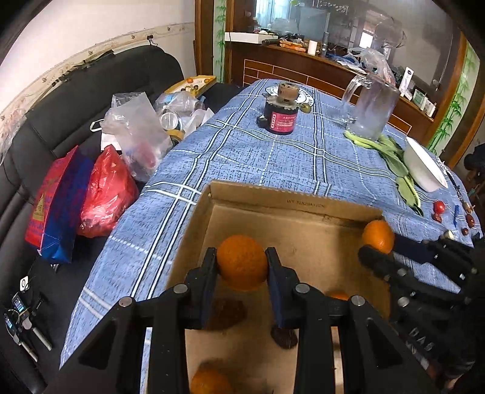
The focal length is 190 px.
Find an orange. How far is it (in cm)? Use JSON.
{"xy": [241, 257], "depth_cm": 10.1}
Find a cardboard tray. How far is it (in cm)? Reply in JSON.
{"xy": [314, 233], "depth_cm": 19.4}
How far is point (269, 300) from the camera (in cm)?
15.2
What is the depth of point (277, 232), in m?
0.19
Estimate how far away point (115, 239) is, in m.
0.17
